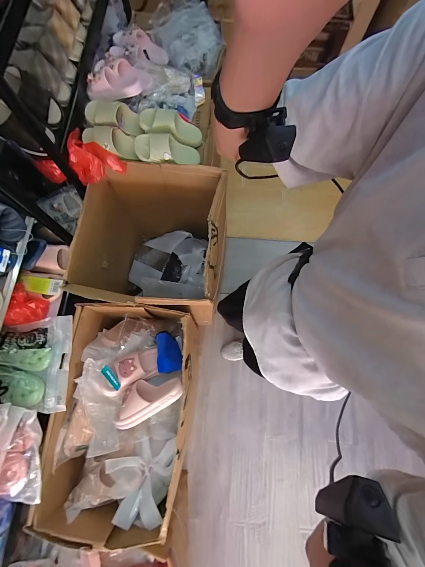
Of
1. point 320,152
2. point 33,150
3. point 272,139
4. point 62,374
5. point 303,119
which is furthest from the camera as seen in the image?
point 62,374

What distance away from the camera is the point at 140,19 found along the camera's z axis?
46.85 inches

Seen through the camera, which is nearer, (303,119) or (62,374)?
(303,119)

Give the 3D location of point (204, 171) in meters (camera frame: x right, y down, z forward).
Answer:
(-0.029, -0.404, 0.886)

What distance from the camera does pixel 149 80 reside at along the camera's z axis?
983 mm

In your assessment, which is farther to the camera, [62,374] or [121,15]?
[121,15]

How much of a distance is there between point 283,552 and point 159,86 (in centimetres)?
234.9

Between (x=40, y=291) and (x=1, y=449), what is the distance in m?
0.47

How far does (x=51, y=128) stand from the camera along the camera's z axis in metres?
0.79

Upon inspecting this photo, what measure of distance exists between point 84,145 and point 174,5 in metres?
0.93

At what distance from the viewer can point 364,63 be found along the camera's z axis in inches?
9.72

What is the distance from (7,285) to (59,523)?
744 mm

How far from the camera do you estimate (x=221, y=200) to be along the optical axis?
85.1 centimetres

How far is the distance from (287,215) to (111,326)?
1.34 meters

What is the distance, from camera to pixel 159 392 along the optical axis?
2.800 ft

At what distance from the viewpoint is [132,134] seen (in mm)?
906

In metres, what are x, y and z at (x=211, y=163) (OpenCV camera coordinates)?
(-0.004, -0.484, 0.982)

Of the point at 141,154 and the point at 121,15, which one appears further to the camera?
the point at 121,15

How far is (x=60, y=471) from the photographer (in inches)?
33.61

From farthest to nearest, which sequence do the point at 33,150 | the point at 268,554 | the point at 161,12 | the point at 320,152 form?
the point at 268,554, the point at 161,12, the point at 33,150, the point at 320,152

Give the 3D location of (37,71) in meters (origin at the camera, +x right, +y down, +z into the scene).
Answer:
(-0.537, -0.649, 0.747)

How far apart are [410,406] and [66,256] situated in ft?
3.48

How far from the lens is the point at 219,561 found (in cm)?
132.3
